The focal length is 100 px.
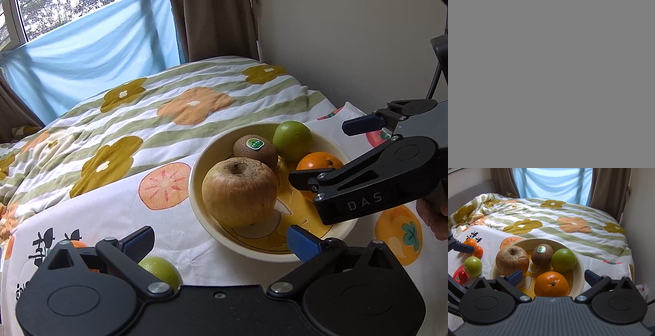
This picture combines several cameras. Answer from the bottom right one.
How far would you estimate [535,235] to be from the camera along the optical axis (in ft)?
1.981

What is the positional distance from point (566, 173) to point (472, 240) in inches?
57.09

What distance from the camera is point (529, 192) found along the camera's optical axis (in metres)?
1.448

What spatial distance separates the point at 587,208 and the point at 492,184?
164.2 cm

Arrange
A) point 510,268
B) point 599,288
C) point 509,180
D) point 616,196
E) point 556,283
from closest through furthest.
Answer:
point 599,288, point 556,283, point 510,268, point 616,196, point 509,180

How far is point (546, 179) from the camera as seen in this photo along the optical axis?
1232mm

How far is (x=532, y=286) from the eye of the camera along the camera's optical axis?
18.9 centimetres

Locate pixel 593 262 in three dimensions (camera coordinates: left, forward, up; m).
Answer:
(-0.116, 0.251, -0.043)

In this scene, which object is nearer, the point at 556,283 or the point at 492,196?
the point at 556,283

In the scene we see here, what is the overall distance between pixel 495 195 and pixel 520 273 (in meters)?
1.650

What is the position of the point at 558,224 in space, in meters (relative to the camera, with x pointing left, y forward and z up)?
(-0.049, 0.726, 0.174)

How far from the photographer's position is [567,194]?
1.319m

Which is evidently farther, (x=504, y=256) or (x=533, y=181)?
(x=533, y=181)

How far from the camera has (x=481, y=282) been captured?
70mm

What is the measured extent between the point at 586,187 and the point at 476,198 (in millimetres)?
1481

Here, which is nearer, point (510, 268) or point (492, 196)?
point (510, 268)

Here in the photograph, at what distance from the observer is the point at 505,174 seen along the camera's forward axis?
3.843ft

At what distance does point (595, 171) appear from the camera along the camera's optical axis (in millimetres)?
864

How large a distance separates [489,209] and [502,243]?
988 millimetres

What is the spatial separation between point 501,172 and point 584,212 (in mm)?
1584

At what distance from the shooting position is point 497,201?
1.081 m

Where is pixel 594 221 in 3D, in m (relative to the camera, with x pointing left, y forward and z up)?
(-0.386, 0.806, 0.235)

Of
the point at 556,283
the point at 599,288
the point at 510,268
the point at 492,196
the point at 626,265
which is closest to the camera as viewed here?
the point at 599,288
